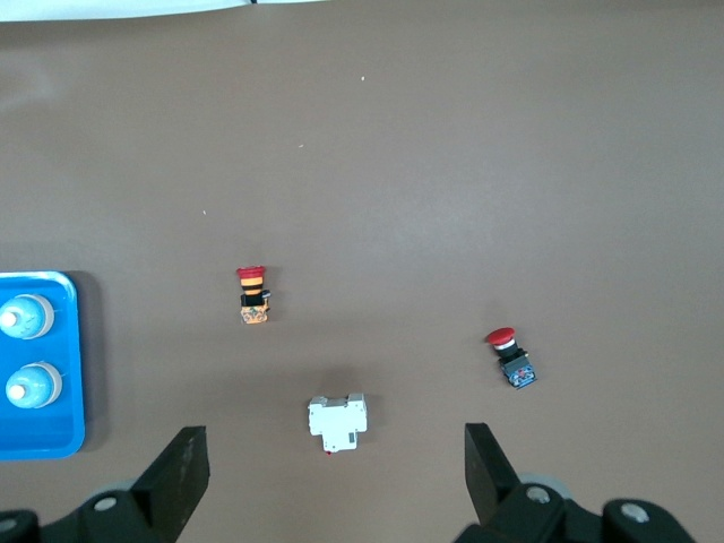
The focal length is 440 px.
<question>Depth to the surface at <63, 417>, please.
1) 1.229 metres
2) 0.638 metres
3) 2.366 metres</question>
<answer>2</answer>
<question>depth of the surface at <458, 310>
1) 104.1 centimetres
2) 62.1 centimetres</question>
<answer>2</answer>
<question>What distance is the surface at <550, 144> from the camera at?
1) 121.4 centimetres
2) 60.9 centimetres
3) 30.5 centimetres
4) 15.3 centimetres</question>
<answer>2</answer>
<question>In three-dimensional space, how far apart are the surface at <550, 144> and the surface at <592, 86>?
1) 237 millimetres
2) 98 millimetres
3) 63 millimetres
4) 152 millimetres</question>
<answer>2</answer>
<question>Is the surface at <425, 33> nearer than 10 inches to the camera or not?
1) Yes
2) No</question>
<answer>2</answer>
